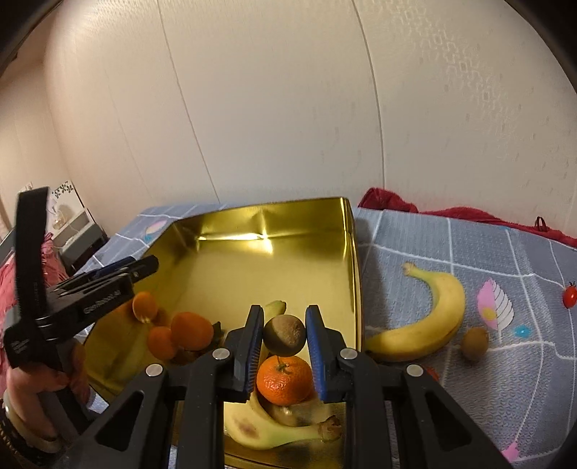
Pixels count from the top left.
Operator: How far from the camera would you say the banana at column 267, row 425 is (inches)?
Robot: 4.5 inches
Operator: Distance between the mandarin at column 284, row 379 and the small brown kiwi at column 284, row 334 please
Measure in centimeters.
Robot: 4.4 centimeters
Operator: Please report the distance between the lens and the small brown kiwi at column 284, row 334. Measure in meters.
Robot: 0.107 meters
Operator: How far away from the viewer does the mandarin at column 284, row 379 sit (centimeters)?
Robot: 12.5 centimeters
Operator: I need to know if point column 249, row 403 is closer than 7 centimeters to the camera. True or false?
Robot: false
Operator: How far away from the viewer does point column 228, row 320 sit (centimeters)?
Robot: 21.7 centimeters
